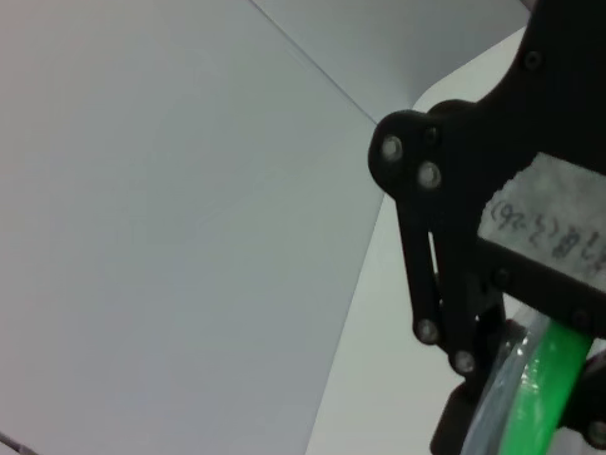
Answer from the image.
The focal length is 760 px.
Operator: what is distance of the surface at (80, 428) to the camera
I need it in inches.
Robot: Its depth is about 17.1 inches.
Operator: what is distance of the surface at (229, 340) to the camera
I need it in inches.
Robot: Its depth is about 20.4 inches.
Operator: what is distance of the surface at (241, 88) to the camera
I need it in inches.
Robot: Its depth is about 22.7 inches.
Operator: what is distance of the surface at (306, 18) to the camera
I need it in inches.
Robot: Its depth is about 25.1 inches.
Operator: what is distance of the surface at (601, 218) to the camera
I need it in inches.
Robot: Its depth is about 4.3 inches.
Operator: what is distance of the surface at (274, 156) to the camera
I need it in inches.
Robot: Its depth is about 23.0 inches.
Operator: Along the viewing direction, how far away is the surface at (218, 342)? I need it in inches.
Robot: Roughly 20.1 inches.
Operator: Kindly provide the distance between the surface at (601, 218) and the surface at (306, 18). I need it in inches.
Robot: About 22.0 inches.
